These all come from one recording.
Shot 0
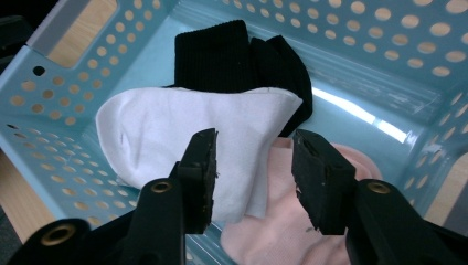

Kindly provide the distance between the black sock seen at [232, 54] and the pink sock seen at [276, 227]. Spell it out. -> Fourteen centimetres.
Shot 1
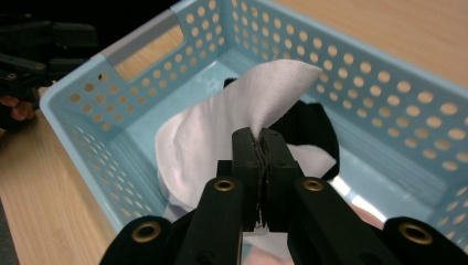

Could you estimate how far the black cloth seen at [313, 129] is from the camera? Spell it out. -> Twenty-one centimetres.
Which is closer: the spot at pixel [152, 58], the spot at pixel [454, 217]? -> The spot at pixel [454, 217].
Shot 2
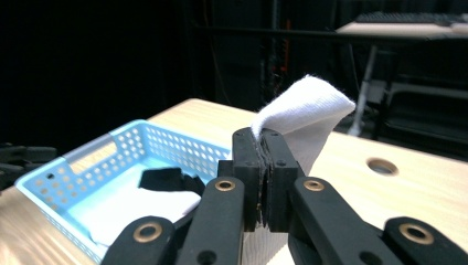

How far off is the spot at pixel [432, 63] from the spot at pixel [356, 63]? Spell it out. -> Eighty-seven centimetres.
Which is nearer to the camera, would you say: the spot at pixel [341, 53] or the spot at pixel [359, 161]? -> The spot at pixel [359, 161].
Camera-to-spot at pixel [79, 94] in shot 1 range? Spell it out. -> Twenty-one centimetres.
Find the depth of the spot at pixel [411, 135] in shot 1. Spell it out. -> Nineteen centimetres.
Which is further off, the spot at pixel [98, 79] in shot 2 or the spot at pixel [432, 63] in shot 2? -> The spot at pixel [98, 79] in shot 2.
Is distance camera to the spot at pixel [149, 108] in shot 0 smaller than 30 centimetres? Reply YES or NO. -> YES.
